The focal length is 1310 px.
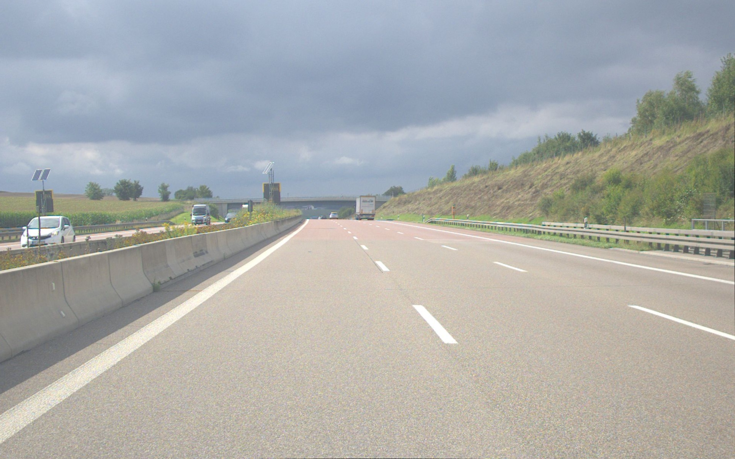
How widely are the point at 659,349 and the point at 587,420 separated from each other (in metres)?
5.41

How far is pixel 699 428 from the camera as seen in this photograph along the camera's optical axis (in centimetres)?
932

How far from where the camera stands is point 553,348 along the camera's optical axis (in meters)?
14.8

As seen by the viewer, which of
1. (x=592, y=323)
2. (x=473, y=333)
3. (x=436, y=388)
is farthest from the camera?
(x=592, y=323)

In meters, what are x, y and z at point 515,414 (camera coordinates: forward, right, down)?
(9.99, 1.14, 1.43)

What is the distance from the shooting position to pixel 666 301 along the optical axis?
22.7m

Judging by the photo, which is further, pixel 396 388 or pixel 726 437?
pixel 396 388

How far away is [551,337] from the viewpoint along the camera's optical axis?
15.9 meters

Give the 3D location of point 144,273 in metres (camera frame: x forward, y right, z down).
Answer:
(22.38, -3.76, 0.82)

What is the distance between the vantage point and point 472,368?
12806mm

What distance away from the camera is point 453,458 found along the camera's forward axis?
8154 millimetres

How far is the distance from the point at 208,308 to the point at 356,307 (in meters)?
2.31

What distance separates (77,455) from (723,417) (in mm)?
4857

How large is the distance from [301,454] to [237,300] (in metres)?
13.6

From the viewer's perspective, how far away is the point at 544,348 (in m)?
14.8

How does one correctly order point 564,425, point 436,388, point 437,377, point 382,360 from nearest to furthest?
point 564,425 → point 436,388 → point 437,377 → point 382,360

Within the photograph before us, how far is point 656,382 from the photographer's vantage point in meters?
12.0

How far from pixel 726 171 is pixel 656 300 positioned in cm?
3926

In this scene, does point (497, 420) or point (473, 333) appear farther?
point (473, 333)

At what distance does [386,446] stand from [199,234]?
26459 millimetres

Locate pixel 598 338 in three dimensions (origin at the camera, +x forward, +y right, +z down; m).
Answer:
(15.91, 2.84, 1.37)

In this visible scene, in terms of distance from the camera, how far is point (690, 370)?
12.8m

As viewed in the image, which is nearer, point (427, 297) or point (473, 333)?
point (473, 333)
